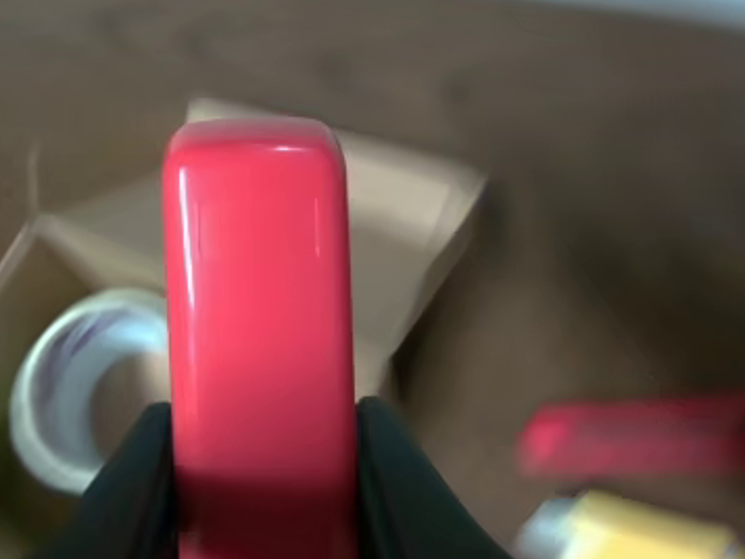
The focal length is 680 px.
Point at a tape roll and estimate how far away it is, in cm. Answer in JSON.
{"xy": [109, 330], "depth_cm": 36.1}
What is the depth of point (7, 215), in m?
0.478
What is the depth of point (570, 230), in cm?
38.5
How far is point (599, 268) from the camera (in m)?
0.372
